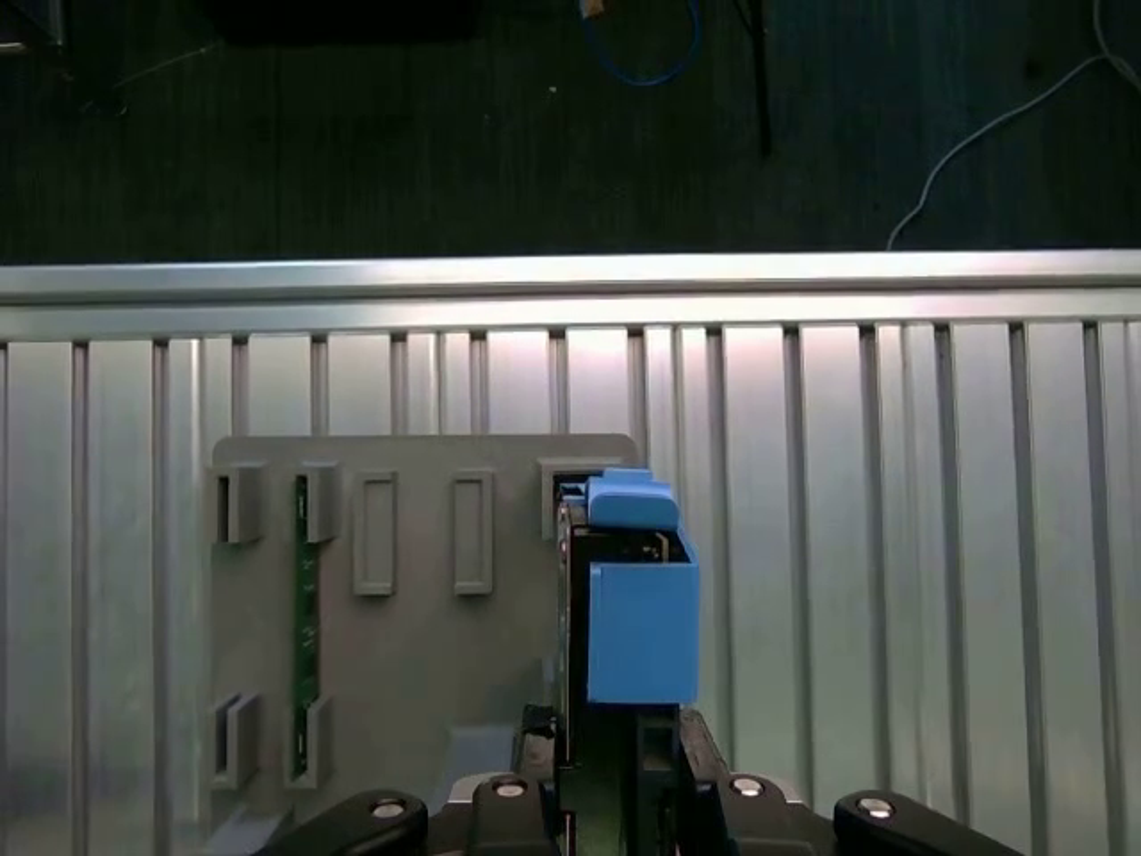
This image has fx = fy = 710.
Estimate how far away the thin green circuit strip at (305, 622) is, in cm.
32.2
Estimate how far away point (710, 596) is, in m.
0.353
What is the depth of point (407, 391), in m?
0.352
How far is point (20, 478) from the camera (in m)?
0.343
